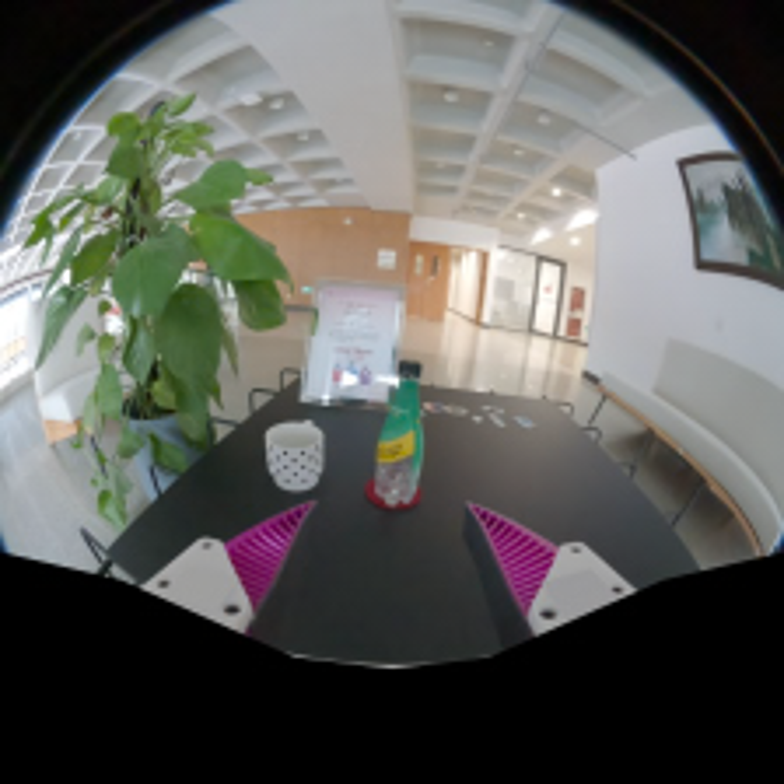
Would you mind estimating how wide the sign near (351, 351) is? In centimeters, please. My estimate is 22.0 cm.
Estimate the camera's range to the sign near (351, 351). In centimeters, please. That's 77.8 cm.
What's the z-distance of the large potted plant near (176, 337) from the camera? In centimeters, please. It's roughly 48.8 cm from the lens.
